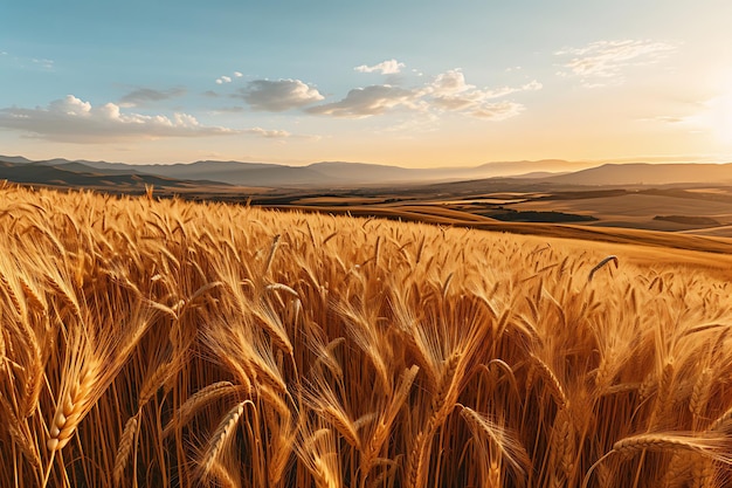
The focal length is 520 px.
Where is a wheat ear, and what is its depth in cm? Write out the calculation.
Position in the image: (221, 437)
Opposite edges: (201, 476), (244, 400)
Apparent size = √((244 − 201)² + (476 − 400)²) = 87 px
Physical size ≈ 8.0 cm
Distance = focal length × physical size ÷ apparent size = 520 × 8.0 ÷ 87 = 47.8 cm
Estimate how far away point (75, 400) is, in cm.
49.9
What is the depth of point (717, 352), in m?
0.65
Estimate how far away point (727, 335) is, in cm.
65.2
